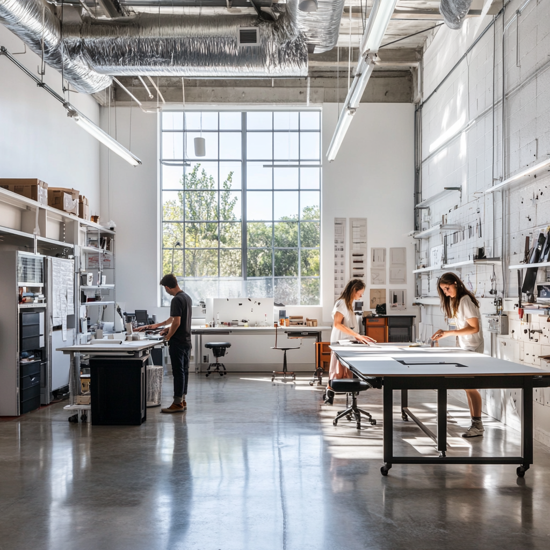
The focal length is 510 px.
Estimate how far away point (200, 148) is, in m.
8.836
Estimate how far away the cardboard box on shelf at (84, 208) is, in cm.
774.6
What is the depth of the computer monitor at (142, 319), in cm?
864.1
